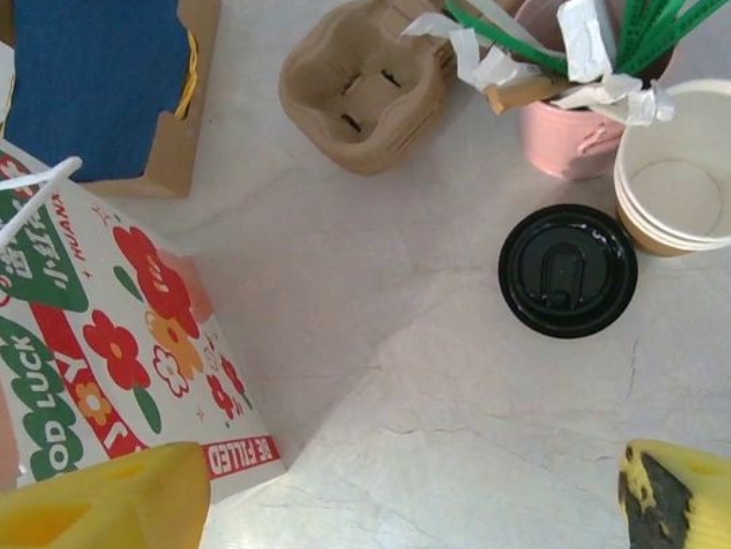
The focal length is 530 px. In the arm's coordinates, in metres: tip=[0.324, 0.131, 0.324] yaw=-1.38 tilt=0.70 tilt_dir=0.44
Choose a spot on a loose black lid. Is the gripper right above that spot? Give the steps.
Loose black lid: at (568, 271)
Where the gripper would land: (497, 405)
Offset right in the picture: about 0.054 m
Offset up in the picture: about 0.090 m
Picture right, in the arm's axes = (cos(yaw), sin(yaw)) = (cos(-1.38), sin(-1.38)) = (0.190, -0.982)
Picture up, in the arm's axes = (-sin(yaw), cos(yaw)) = (0.982, 0.190)
Move = offset right * picture right + offset up * picture up = 0.054 * (0.190, -0.982) + 0.090 * (0.982, 0.190) = (0.099, -0.036) m
Goal = tip + move = (0.324, 0.131) + (0.099, -0.036) = (0.423, 0.095) m
Distance to move = sqrt(0.099^2 + (-0.036)^2) = 0.105 m
Lined up (within 0.02 m)? 0.105 >= 0.02, so no
